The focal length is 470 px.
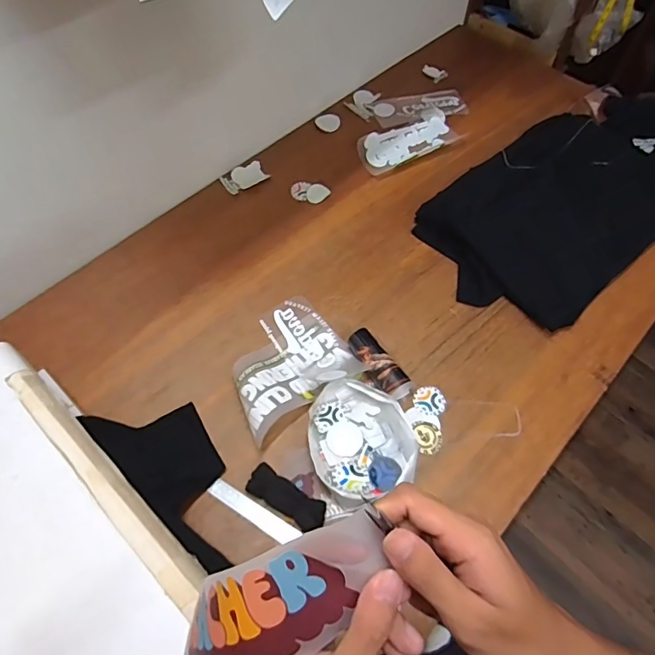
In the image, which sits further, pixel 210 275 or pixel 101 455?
pixel 210 275

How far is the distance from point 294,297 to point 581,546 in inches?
48.34

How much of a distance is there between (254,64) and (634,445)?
5.380 ft

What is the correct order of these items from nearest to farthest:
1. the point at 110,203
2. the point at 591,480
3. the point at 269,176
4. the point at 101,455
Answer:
the point at 101,455 → the point at 110,203 → the point at 269,176 → the point at 591,480

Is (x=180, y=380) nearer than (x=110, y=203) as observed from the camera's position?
Yes

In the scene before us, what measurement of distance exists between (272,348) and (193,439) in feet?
0.700

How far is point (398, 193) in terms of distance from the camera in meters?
1.078

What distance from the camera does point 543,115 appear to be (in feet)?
3.944

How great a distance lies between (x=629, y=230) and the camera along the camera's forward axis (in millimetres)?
1079

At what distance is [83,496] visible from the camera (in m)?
0.579

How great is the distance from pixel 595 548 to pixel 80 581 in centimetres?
148.0

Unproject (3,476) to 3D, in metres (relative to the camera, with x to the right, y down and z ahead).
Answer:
(-0.403, 0.185, 0.587)

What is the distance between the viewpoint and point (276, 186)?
3.594 ft

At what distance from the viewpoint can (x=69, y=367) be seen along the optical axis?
2.764 ft

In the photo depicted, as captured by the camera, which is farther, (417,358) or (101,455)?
(417,358)

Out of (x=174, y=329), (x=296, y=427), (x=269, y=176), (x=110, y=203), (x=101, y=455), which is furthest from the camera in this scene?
(x=269, y=176)

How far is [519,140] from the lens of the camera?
1128 mm

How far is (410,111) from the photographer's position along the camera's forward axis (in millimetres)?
1236

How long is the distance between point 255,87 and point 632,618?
1.757m

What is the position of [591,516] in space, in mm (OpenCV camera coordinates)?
(833, 598, 1492)

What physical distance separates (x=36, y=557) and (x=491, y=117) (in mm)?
1284

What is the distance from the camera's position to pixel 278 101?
1138 mm

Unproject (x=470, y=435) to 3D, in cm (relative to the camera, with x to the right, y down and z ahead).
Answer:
(24.4, 18.4, 80.6)
